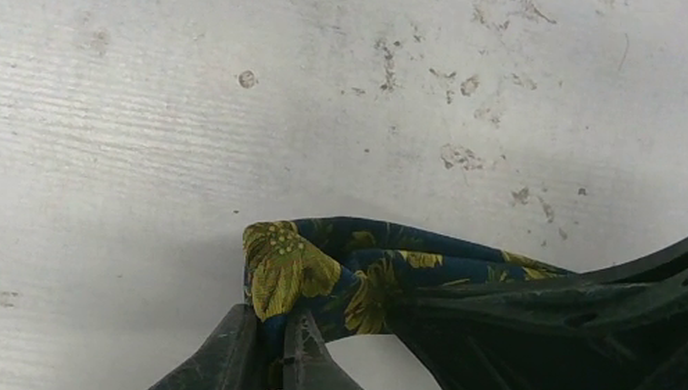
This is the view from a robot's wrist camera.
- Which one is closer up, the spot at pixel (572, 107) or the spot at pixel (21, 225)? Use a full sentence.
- Comparing the spot at pixel (572, 107) with the spot at pixel (21, 225), the nearer to the camera is the spot at pixel (21, 225).
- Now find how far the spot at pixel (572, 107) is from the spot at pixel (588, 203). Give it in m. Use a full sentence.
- The Euclidean distance from the spot at pixel (588, 203) to the spot at pixel (572, 107) measures 0.046 m.
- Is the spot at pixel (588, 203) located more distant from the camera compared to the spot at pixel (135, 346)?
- Yep
